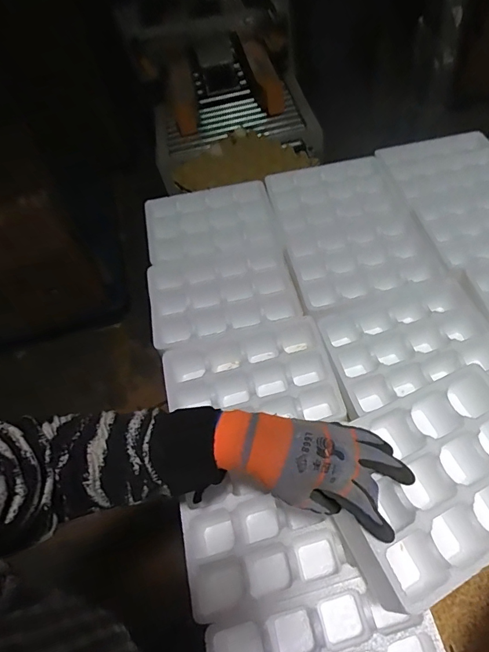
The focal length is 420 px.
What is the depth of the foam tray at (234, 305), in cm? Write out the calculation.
Opposite edges: (150, 310), (290, 274)
Physical size ≈ 24.1 cm
Size in the image = sqrt((290 - 150)^2 + (310 - 274)^2) = 145 px
Distance = focal length * physical size / size in the image = 420 * 24.1 / 145 = 69.8 cm
